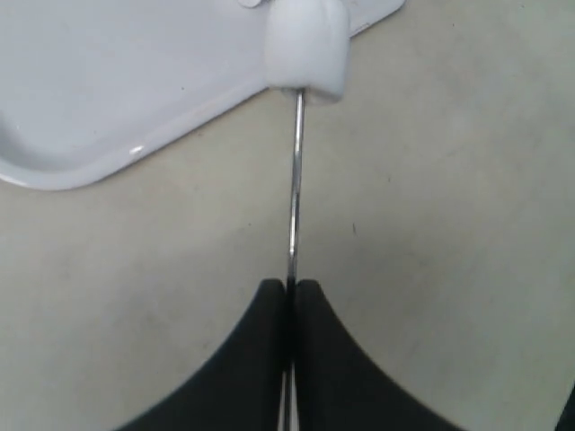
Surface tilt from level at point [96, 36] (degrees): 1
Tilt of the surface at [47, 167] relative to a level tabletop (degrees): 34
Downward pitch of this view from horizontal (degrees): 60
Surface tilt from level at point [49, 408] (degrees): 0
